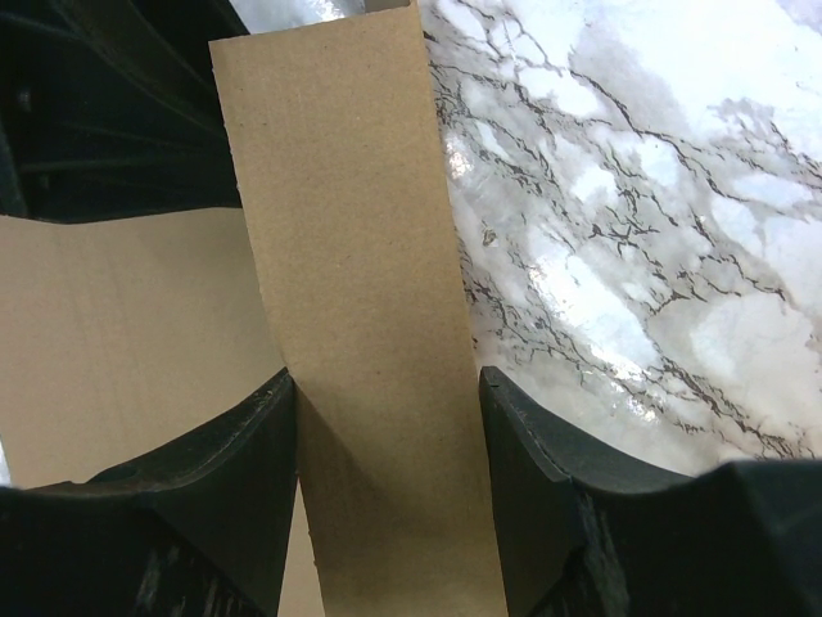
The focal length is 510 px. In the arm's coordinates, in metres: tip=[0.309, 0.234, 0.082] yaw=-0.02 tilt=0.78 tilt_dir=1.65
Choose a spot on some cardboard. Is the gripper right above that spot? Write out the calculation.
Cardboard: at (329, 102)
Where the gripper would land: (393, 377)
Offset right in the picture ~ -0.010 m
Offset up in the picture ~ 0.072 m
Picture right, in the arm's axes = (cos(yaw), sin(yaw)) = (cos(-0.02), sin(-0.02)) = (1.000, -0.020)
Picture up, in the arm's axes = (-sin(yaw), cos(yaw)) = (0.020, 1.000)
Move = offset right * picture right + offset up * picture up = -0.010 * (1.000, -0.020) + 0.072 * (0.020, 1.000) = (-0.009, 0.072) m
Goal = tip + move = (0.309, 0.234) + (-0.009, 0.072) = (0.300, 0.306) m
Length of the move = sqrt((-0.009)**2 + 0.072**2) = 0.073 m
Lined up (within 0.02 m)? 0.073 >= 0.02, so no
